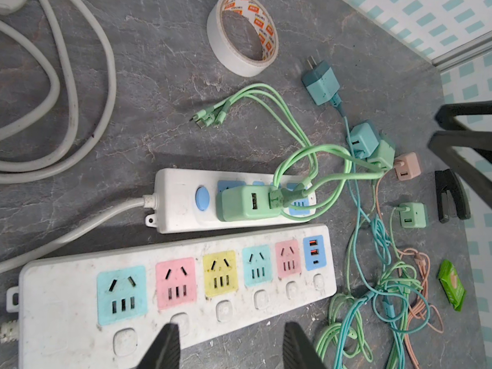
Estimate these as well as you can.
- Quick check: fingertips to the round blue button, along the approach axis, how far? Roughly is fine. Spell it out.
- fifteen centimetres
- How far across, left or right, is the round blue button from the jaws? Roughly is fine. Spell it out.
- two centimetres left
